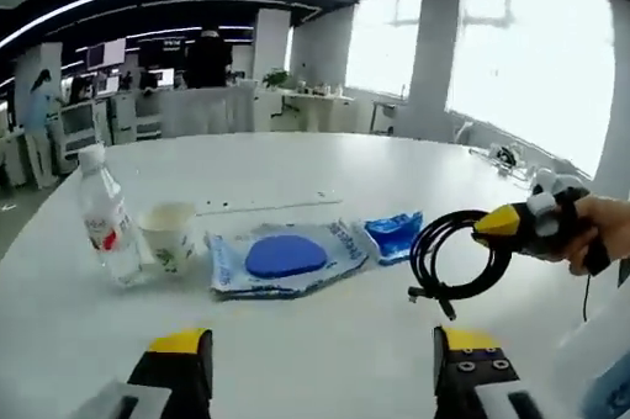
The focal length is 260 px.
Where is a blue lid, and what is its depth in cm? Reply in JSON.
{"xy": [286, 258], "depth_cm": 33.8}
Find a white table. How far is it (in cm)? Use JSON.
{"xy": [315, 417], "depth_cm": 17.4}
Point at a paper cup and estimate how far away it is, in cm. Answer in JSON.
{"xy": [169, 239], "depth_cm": 25.1}
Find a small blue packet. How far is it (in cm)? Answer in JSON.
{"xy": [391, 234], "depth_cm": 40.7}
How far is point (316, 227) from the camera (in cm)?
40.8
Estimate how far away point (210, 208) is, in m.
0.444
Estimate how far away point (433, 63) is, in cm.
237.0
